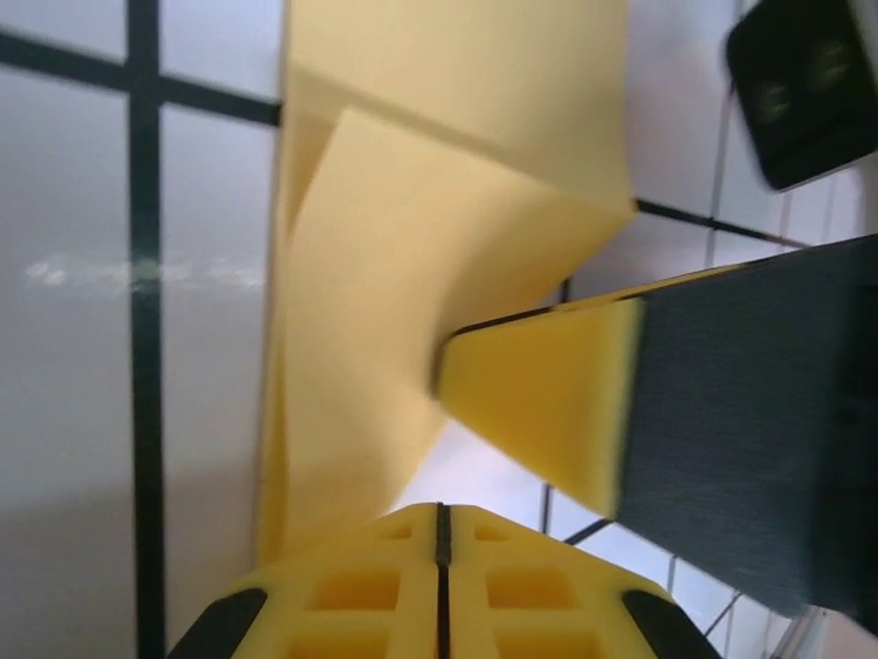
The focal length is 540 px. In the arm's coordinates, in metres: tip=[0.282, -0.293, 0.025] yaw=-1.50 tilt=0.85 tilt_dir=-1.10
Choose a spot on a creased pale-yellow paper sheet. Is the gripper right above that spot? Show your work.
Creased pale-yellow paper sheet: at (453, 170)
Spot straight below the gripper: (383, 500)
Offset right in the image ≈ 0.017 m
Offset up in the image ≈ 0.063 m
Image right, in the arm's axes = (cos(yaw), sin(yaw)) = (cos(-1.50), sin(-1.50)) = (0.071, -0.997)
Image up, in the arm's axes = (-sin(yaw), cos(yaw)) = (0.997, 0.071)
Move = offset right × image right + offset up × image up = 0.017 × (0.071, -0.997) + 0.063 × (0.997, 0.071) = (0.064, -0.012) m
New position = tip + move = (0.282, -0.293) + (0.064, -0.012) = (0.346, -0.305) m
Distance to move = √(0.064² + (-0.012)²) = 0.065 m
Lined up (within 0.02 m)? 0.065 ≥ 0.02, so no
